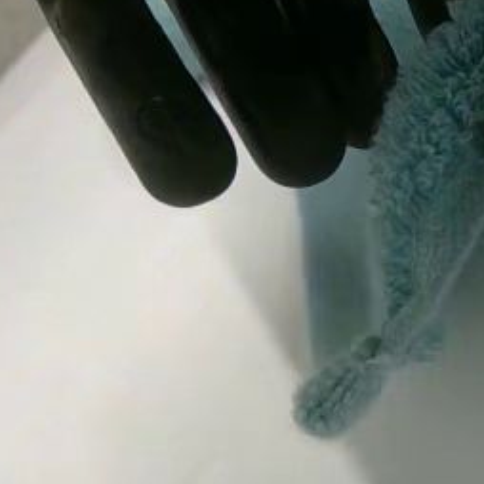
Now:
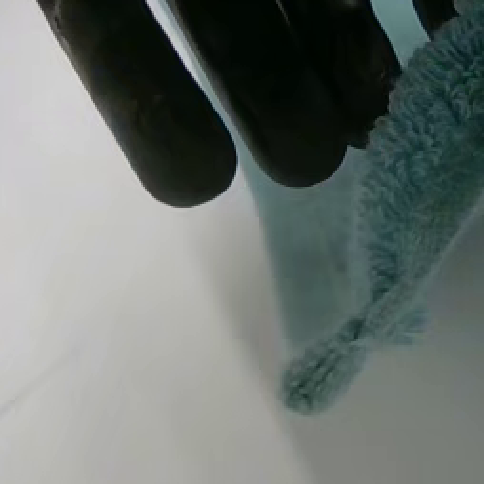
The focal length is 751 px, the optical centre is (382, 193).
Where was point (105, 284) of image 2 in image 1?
[189, 418]
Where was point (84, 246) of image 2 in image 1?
[159, 373]
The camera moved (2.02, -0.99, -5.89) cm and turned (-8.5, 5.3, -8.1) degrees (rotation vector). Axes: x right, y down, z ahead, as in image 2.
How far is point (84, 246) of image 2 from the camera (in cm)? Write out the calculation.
In image 1: (159, 373)
Lens distortion: small
Corrected for the turn = (159, 373) rotated by (8.5, -5.3, 8.1) degrees = (71, 225)
Disparity in y = 225 - 246 = -21 px
Pixels from centre = 225 - 193 = 32 px
Depth = (focal length * move down - pixels from centre * move ahead) / disparity = (751 * (-0.99) - 32 * (-5.89)) / (-21) = (-743.49 - (-188.48)) / (-21) = -555.01 / (-21) = 26.4 cm
